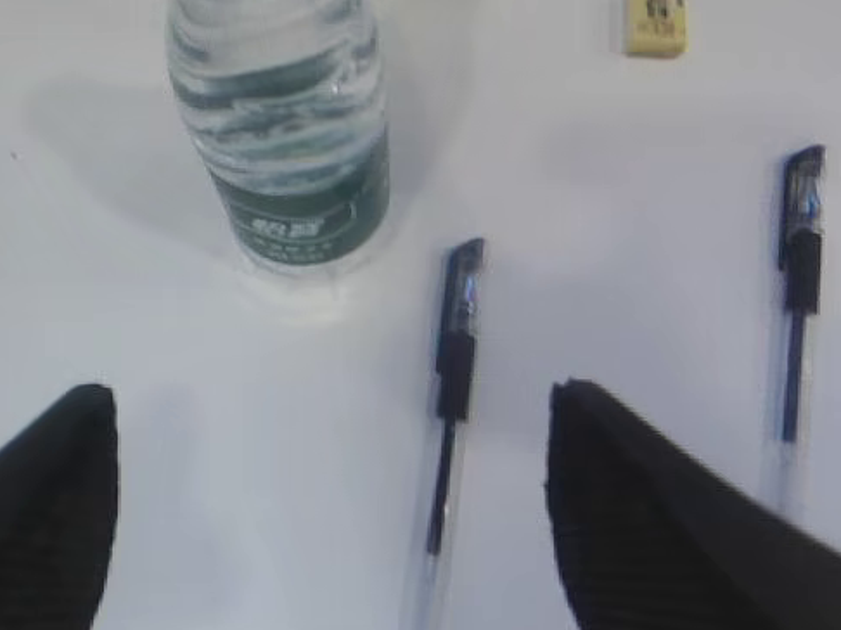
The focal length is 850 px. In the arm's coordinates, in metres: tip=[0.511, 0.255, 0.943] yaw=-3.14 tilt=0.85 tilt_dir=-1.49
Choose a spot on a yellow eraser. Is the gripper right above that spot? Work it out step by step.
Yellow eraser: pixel (654, 2)
Going straight down, the gripper lands at: (368, 567)
Error right in the picture ≈ 0.121 m
Error up in the picture ≈ 0.214 m
Picture right, in the arm's axes = (cos(yaw), sin(yaw)) = (cos(-3.14), sin(-3.14)) = (-1.000, -0.002)
Picture up, in the arm's axes = (-sin(yaw), cos(yaw)) = (0.002, -1.000)
Move = error right × picture right + error up × picture up = 0.121 × (-1.000, -0.002) + 0.214 × (0.002, -1.000) = (-0.121, -0.214) m
Goal = tip + move = (0.511, 0.255) + (-0.121, -0.214) = (0.390, 0.041) m
Length of the move = √((-0.121)² + (-0.214)²) = 0.246 m
Lined up (within 0.02 m)? 0.246 ≥ 0.02, so no
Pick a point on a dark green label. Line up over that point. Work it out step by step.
Dark green label: pixel (298, 229)
Going straight down, the gripper lands at: (368, 567)
Error right in the picture ≈ -0.018 m
Error up in the picture ≈ 0.093 m
Picture right, in the arm's axes = (cos(yaw), sin(yaw)) = (cos(-3.14), sin(-3.14)) = (-1.000, -0.002)
Picture up, in the arm's axes = (-sin(yaw), cos(yaw)) = (0.002, -1.000)
Move = error right × picture right + error up × picture up = -0.018 × (-1.000, -0.002) + 0.093 × (0.002, -1.000) = (0.018, -0.093) m
Goal = tip + move = (0.511, 0.255) + (0.018, -0.093) = (0.529, 0.162) m
Length of the move = √(0.018² + (-0.093)²) = 0.095 m
Lined up before the move (within 0.02 m)? 0.095 ≥ 0.02, so no
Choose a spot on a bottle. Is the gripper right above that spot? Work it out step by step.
Bottle: pixel (274, 51)
Going straight down, the gripper lands at: (368, 567)
Error right in the picture ≈ -0.017 m
Error up in the picture ≈ 0.102 m
Picture right, in the arm's axes = (cos(yaw), sin(yaw)) = (cos(-3.14), sin(-3.14)) = (-1.000, -0.002)
Picture up, in the arm's axes = (-sin(yaw), cos(yaw)) = (0.002, -1.000)
Move = error right × picture right + error up × picture up = -0.017 × (-1.000, -0.002) + 0.102 × (0.002, -1.000) = (0.017, -0.102) m
Goal = tip + move = (0.511, 0.255) + (0.017, -0.102) = (0.528, 0.153) m
Length of the move = √(0.017² + (-0.102)²) = 0.103 m
Lined up (within 0.02 m)? 0.103 ≥ 0.02, so no
